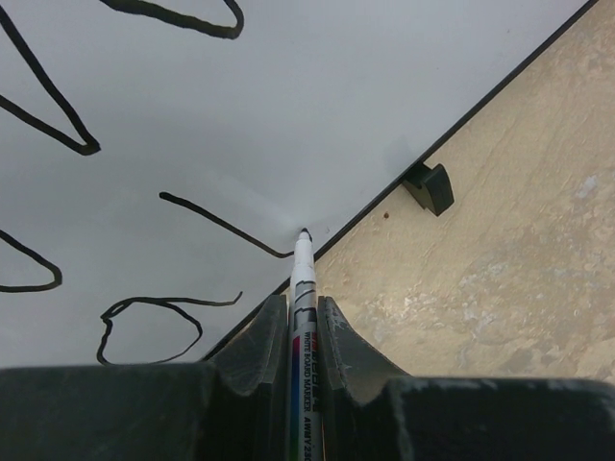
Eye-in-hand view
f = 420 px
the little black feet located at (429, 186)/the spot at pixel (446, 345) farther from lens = spot at pixel (446, 345)
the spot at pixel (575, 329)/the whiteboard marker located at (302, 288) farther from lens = spot at pixel (575, 329)
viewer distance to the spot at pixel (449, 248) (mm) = 245
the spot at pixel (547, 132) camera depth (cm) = 23.8
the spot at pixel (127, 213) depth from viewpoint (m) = 0.131
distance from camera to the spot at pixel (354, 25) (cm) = 13.1
